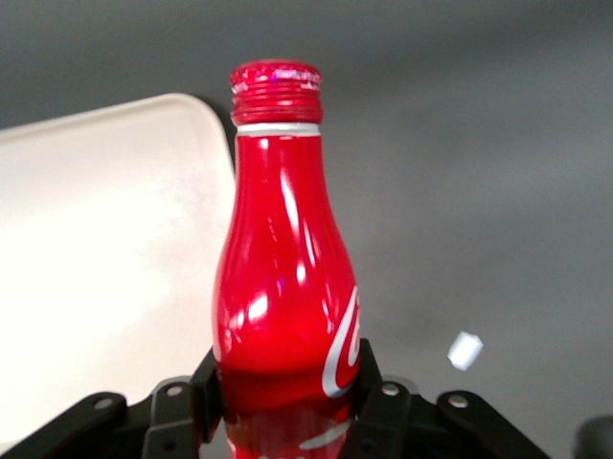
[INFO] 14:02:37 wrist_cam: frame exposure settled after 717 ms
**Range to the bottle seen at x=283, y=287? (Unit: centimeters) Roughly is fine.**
Around 10 centimeters.

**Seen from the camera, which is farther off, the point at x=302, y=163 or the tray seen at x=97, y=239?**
The tray seen at x=97, y=239.

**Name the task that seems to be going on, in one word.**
Grasping

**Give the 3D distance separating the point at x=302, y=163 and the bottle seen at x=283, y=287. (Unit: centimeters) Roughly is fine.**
Around 4 centimeters.

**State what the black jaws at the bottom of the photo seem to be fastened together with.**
They seem to be fastened with metal screws.

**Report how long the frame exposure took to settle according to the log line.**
717 ms

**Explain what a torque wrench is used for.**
A torque wrench is used to tighten a bolt or nut to a specific torque.

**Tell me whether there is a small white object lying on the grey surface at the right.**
Yes, there is a small white object on the grey surface at the right.

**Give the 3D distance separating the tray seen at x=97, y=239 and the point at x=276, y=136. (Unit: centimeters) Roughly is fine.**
Around 25 centimeters.

